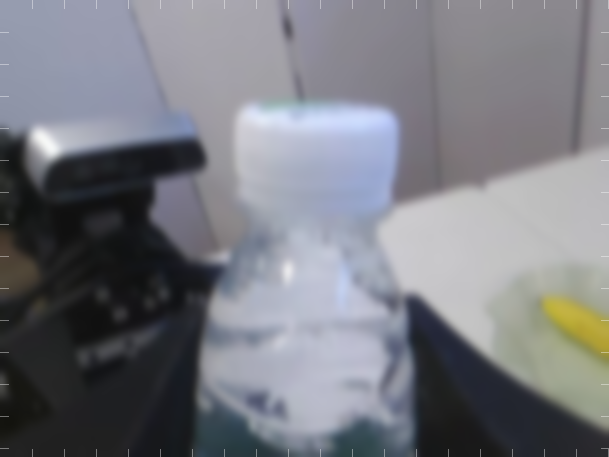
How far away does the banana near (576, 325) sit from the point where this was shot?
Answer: 53.6cm
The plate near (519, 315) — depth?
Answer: 56.8cm
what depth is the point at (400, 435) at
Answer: 9.2cm
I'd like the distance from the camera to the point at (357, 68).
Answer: 133.8cm
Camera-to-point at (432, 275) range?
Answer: 69.8cm
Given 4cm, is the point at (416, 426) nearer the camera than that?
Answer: no
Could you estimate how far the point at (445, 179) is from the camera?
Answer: 161.3cm
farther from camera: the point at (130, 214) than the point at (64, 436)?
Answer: yes
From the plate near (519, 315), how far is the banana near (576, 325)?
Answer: 6.0cm
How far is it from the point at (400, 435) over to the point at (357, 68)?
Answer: 133.2cm
